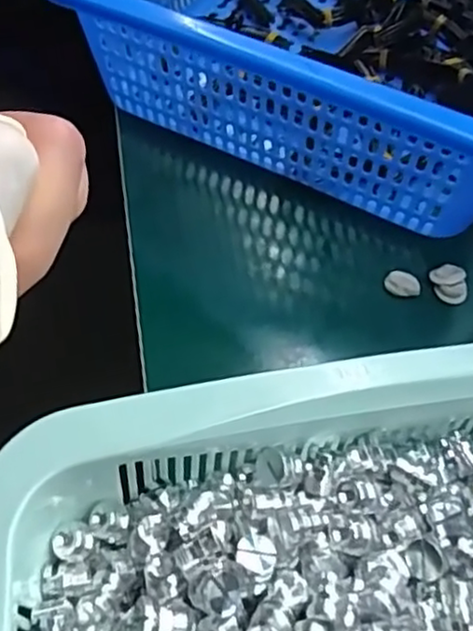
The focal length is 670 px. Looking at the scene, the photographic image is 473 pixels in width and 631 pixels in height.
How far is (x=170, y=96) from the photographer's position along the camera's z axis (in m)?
0.444

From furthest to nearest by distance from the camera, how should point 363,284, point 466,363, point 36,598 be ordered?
point 363,284, point 466,363, point 36,598

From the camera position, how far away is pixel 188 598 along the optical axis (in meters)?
0.257

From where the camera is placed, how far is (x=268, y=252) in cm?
51.6

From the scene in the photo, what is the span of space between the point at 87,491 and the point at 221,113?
267 mm

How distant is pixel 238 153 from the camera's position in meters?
0.468

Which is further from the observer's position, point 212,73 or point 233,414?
point 212,73

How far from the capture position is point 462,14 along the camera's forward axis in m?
0.558

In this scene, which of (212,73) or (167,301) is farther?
(167,301)

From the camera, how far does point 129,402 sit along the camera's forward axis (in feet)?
0.850

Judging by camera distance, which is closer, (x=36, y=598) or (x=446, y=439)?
(x=36, y=598)

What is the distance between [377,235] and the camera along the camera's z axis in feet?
1.544

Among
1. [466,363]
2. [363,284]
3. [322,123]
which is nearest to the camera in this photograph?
[466,363]

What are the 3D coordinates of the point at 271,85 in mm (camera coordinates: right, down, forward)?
(21, -141, 389)

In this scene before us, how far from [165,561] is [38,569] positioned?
0.046 m

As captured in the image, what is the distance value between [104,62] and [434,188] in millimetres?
240

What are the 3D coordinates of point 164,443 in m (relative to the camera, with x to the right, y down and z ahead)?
(-0.027, 0.044, 0.254)

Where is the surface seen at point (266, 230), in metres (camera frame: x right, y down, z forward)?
(0.022, -0.068, 0.506)

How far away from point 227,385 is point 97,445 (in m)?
0.053

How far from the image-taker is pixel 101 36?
0.425m

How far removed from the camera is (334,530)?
26.7 cm

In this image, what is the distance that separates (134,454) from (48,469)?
0.030 metres

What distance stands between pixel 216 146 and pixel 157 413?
271mm
